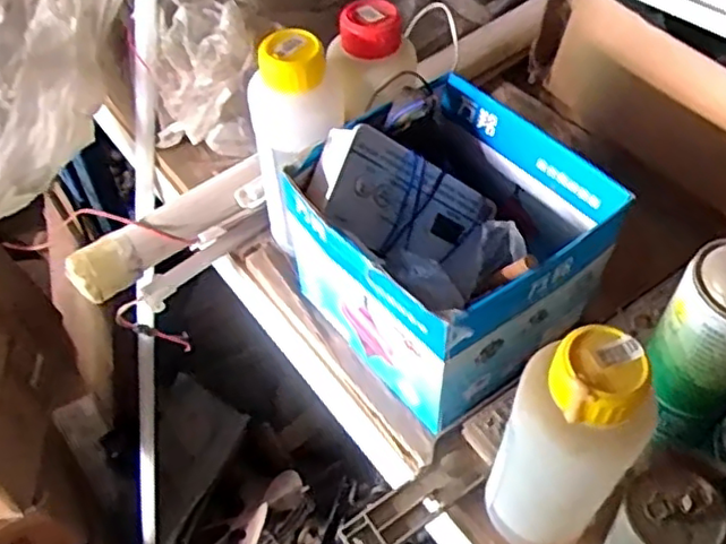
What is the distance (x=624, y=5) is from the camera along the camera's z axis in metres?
0.601

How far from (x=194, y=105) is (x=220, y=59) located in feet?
0.147

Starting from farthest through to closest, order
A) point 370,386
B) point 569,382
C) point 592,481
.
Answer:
1. point 370,386
2. point 592,481
3. point 569,382

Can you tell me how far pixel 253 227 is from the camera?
620 millimetres

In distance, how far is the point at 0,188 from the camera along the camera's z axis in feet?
1.915

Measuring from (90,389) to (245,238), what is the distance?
1.180 m

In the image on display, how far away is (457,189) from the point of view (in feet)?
1.720

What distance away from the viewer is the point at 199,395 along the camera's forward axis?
1.398 meters

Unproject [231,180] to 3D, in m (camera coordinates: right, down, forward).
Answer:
(-0.112, -0.078, 0.609)

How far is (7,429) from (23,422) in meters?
0.018

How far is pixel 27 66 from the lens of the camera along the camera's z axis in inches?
23.92

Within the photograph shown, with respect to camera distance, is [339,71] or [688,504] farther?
[339,71]

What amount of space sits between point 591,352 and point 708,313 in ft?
0.358

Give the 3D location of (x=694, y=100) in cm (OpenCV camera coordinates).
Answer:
(27.5, -14.3, 58.7)

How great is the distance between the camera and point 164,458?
1393mm

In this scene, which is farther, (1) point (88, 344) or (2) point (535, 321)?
(1) point (88, 344)

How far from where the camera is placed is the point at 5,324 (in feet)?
2.791

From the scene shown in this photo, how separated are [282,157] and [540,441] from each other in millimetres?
268

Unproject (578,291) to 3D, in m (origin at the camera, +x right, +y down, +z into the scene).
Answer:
(0.148, 0.013, 0.488)

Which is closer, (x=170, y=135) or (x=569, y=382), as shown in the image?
(x=569, y=382)

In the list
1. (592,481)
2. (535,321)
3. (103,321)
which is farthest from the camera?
(103,321)

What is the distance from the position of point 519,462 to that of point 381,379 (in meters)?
0.172

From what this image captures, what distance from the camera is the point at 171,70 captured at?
0.631 metres
